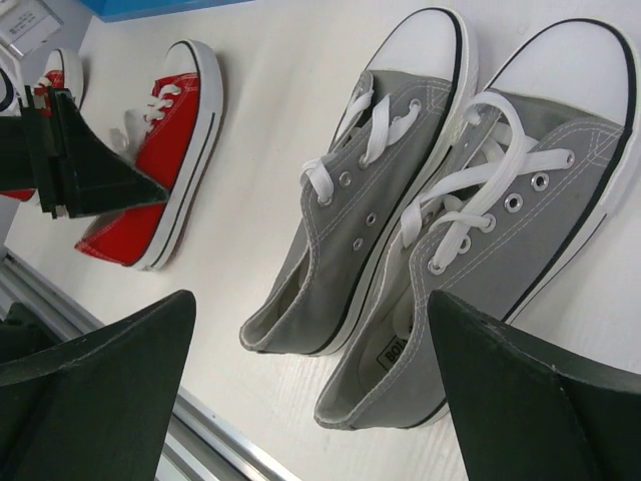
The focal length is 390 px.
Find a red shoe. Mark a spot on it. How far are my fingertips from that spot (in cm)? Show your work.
Where the fingertips would meet: at (310, 297), depth ≈ 14.9 cm
Red shoe: at (172, 134), depth ≈ 37.6 cm
Forward = object depth - fingertip depth = 37.6 - 14.9 = 22.7 cm
Right of the fingertips ≈ -13.9 cm
Down from the fingertips ≈ -12.5 cm
Distance = √(forward² + right² + down²) = √(22.7² + (-13.9)² + (-12.5)²) = 29.4 cm
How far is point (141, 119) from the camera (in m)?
0.38
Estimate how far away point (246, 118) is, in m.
0.39
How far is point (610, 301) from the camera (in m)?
0.20
